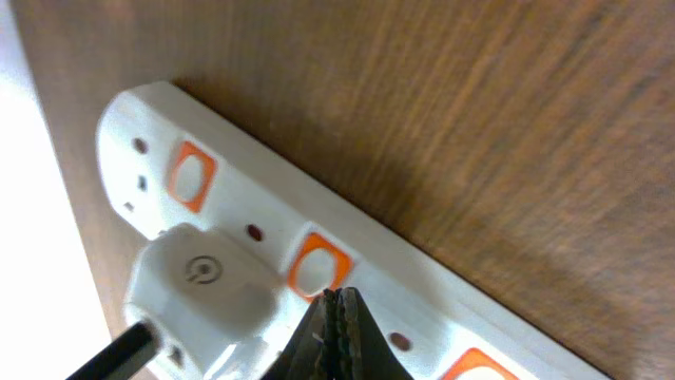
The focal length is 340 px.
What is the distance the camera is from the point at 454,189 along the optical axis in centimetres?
9.6

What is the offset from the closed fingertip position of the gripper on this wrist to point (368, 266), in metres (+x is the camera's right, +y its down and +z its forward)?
(0.010, -0.013, 0.002)

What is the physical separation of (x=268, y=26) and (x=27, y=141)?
21.7cm

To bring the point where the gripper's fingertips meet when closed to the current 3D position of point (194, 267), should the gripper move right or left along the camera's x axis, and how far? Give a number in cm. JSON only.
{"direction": "left", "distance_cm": 3.8}

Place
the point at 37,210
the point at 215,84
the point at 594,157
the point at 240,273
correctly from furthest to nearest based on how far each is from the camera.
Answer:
the point at 37,210 > the point at 215,84 > the point at 240,273 > the point at 594,157

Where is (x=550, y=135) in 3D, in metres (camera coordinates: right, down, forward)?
(0.050, -0.012, 0.078)

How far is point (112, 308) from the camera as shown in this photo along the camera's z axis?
35.8cm

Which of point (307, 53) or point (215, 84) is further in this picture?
point (215, 84)

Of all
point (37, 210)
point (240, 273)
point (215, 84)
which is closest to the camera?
point (240, 273)

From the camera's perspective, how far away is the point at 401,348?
9.7 centimetres

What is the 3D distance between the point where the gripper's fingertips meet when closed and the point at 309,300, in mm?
14

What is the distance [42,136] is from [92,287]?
0.19 meters

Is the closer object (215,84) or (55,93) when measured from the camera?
(215,84)

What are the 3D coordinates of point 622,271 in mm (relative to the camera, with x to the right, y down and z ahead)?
(71, 20, 83)

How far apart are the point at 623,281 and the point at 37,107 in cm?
30.2

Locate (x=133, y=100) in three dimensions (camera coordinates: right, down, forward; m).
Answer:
(-0.071, -0.031, 0.120)

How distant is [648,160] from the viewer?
0.07 m

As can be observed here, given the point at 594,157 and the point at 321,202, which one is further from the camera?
the point at 321,202

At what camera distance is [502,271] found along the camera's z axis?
10.0 centimetres

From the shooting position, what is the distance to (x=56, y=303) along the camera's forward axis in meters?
0.32

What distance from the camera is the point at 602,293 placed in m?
0.09

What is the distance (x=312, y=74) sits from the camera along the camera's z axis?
0.10 metres

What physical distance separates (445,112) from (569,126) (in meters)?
0.03

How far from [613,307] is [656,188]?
3.5 centimetres

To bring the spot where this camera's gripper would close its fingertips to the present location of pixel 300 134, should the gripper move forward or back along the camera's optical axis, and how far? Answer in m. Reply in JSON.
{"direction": "forward", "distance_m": 0.021}

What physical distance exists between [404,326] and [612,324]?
0.180ft

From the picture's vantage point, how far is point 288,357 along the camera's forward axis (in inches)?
2.42
